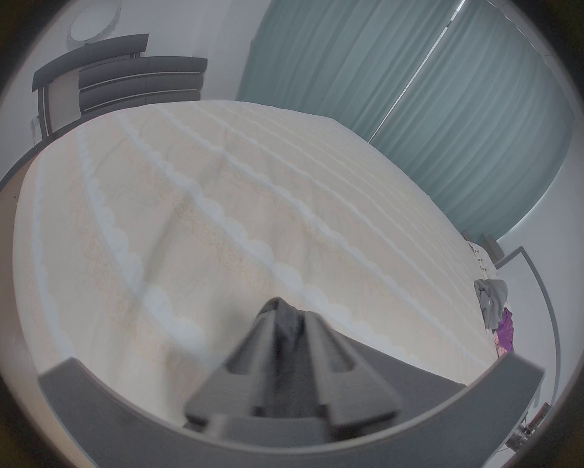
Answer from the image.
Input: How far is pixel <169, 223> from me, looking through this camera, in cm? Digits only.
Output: 10.3
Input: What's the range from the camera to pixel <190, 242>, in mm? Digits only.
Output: 104
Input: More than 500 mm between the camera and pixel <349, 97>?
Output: yes
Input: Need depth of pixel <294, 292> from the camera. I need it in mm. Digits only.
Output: 117
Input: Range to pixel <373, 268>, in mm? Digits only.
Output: 170
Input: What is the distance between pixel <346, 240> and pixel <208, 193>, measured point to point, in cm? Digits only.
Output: 15.5
